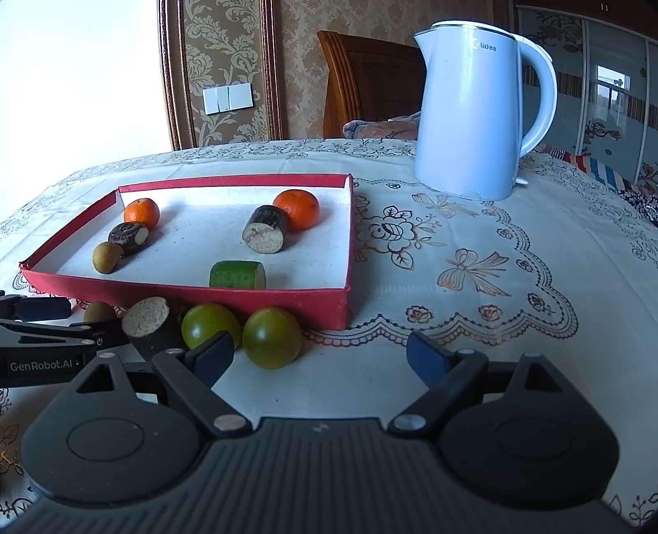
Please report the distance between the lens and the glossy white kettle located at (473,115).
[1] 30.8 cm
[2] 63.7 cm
1
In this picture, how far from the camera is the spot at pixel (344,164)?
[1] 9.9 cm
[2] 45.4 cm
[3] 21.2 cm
2
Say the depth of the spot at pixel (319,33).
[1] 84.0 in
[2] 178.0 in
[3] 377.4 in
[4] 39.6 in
4
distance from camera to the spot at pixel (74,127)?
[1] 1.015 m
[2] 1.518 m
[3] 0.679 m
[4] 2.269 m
3
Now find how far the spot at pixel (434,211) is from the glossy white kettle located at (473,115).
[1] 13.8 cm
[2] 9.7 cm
1
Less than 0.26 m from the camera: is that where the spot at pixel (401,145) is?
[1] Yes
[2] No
2
